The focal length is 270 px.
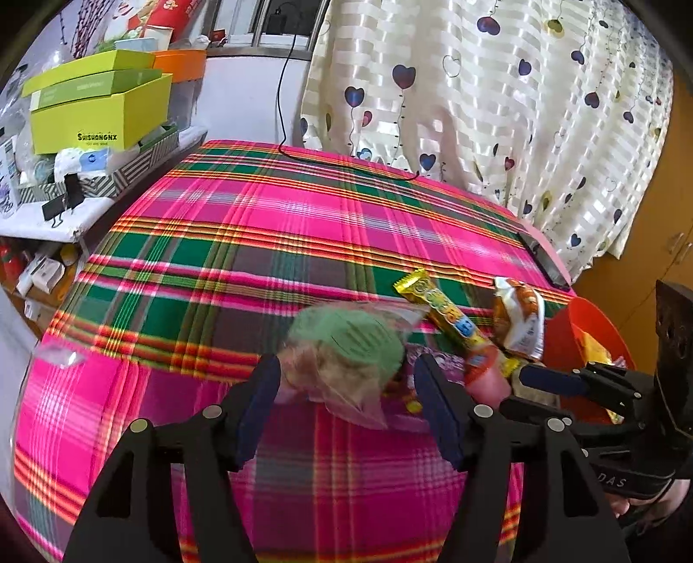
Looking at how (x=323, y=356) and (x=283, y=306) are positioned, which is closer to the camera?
(x=323, y=356)

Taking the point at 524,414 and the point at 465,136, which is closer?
the point at 524,414

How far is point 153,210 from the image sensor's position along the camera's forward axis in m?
0.246

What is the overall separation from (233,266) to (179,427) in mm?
173

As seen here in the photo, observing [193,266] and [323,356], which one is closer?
[323,356]

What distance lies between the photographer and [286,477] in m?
0.122

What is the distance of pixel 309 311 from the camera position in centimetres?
14.8

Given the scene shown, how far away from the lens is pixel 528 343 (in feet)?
0.682

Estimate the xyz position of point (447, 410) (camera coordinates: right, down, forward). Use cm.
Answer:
(3.4, 3.9, 7.6)

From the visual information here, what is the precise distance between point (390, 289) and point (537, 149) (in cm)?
75.7

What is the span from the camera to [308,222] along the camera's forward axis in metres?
0.296

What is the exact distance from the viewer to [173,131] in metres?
0.363

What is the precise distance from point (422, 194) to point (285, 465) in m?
0.471

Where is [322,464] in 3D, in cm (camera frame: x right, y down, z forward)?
(-1.3, 10.2, 13.3)

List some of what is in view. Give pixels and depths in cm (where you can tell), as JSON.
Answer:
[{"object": "curtain", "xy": [498, 108], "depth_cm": 47.2}, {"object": "plaid cloth", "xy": [260, 243], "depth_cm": 25.1}, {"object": "black cable", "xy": [345, 166]}]

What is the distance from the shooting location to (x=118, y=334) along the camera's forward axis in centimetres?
14.4

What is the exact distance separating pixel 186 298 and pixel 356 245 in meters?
0.180

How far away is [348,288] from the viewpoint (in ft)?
0.784
